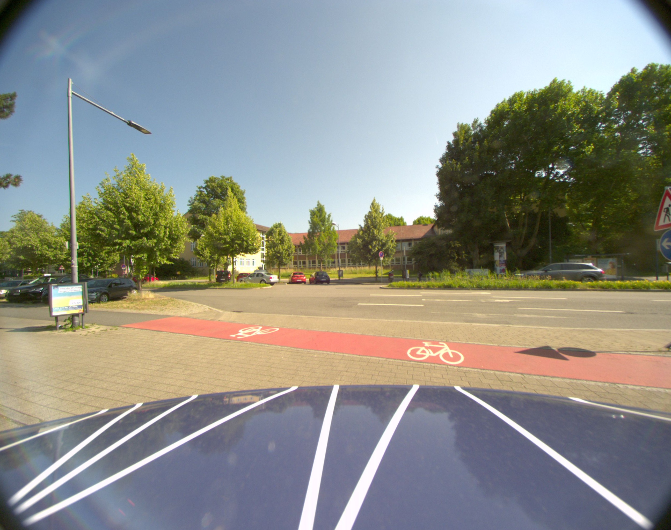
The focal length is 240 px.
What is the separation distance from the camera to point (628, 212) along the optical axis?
2711 cm

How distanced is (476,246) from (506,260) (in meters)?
3.71

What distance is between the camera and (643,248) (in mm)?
25761

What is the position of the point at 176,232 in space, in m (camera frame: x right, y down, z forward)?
(-10.07, -2.19, 14.77)

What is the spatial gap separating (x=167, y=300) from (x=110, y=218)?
5232 mm

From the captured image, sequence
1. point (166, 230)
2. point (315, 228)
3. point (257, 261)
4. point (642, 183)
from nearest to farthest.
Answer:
point (166, 230) → point (642, 183) → point (315, 228) → point (257, 261)

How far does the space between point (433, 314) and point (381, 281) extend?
15.7 metres

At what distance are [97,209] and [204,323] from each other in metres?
10.3

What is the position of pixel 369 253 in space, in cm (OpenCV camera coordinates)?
(345, -145, 2464)

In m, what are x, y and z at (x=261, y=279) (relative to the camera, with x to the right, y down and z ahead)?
(-7.62, 1.15, 23.80)

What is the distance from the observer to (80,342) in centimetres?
605

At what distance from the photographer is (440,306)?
10124mm

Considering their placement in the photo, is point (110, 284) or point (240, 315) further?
point (110, 284)

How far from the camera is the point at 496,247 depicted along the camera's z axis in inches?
1125

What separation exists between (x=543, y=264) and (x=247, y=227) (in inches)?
1400

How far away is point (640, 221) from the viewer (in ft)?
85.7

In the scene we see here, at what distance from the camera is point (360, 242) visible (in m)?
23.3

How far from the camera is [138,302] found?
13.5 metres

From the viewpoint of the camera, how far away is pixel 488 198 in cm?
2497

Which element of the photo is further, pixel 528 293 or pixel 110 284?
pixel 110 284

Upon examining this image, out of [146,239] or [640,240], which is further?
[640,240]

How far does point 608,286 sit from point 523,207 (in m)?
19.8

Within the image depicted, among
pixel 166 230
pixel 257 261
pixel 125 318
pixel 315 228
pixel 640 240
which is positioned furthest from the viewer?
pixel 257 261
